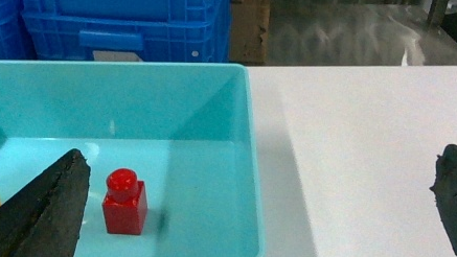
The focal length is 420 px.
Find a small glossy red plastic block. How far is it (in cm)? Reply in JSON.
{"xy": [124, 205], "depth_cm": 35.2}
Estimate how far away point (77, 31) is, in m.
0.681
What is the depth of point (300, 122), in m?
0.525
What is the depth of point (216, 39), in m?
0.759
